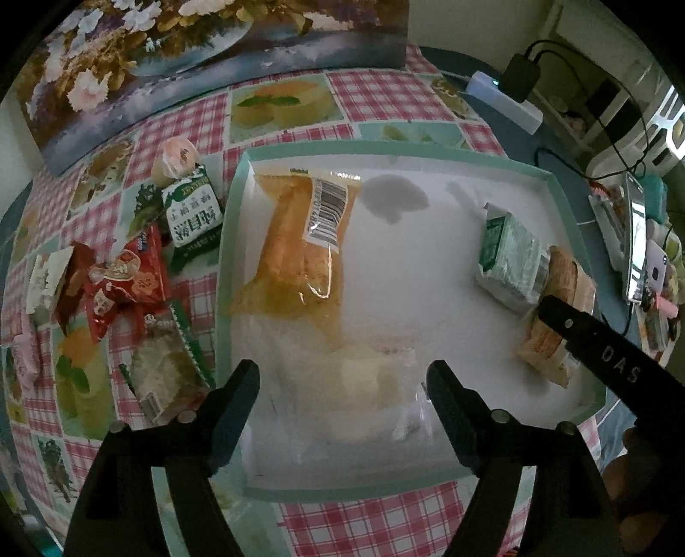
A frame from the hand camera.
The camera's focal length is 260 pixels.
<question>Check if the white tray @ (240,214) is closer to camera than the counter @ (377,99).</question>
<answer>Yes.</answer>
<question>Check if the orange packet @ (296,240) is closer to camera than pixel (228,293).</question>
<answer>Yes.</answer>
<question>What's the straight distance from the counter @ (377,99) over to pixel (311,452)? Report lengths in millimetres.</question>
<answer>About 330 millimetres.</answer>
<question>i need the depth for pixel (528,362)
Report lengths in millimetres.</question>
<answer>Somewhere near 152 millimetres.</answer>
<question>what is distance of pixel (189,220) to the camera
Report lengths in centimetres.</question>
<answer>15.5 centimetres.</answer>
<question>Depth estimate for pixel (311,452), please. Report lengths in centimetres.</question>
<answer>Maybe 14.2 centimetres.</answer>
